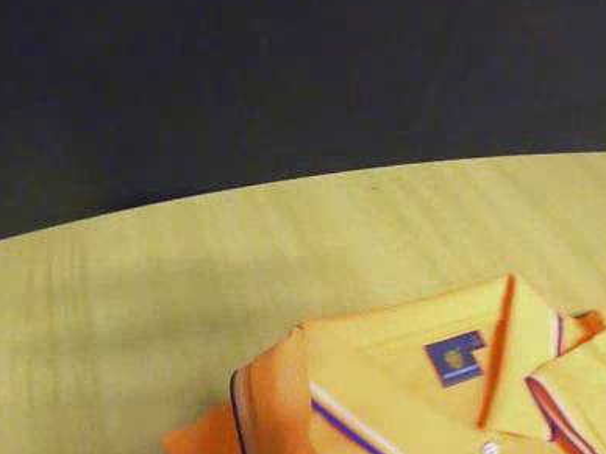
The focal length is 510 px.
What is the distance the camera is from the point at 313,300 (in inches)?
12.72

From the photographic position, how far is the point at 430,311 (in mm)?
309

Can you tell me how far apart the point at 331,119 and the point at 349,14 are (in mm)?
98

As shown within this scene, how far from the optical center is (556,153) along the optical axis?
497 millimetres

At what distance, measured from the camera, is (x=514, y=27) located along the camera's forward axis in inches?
13.59

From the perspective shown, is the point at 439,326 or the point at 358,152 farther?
the point at 358,152

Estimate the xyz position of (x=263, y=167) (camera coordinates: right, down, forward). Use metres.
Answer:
(-0.031, -0.054, 0.395)

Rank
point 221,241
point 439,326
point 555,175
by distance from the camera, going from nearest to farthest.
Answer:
1. point 439,326
2. point 221,241
3. point 555,175

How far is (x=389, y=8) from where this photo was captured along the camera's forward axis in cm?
30.9

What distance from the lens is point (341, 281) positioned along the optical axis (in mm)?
337

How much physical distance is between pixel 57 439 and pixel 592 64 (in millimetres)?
549

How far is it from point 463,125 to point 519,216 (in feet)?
0.337

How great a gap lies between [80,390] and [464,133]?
38.7 cm

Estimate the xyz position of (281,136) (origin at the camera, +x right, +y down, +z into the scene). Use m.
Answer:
(-0.016, -0.079, 0.375)

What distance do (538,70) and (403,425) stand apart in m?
0.354

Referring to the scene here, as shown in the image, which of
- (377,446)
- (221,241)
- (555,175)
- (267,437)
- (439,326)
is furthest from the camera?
(555,175)

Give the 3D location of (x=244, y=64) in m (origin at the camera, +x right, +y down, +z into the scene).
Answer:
(-0.037, -0.123, 0.314)

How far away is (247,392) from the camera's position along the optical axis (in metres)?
0.169

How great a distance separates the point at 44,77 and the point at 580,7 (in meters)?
0.408

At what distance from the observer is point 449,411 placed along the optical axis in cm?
25.4

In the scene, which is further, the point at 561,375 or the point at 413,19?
the point at 413,19

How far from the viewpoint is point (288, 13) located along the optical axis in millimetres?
294

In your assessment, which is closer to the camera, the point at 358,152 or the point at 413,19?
the point at 413,19
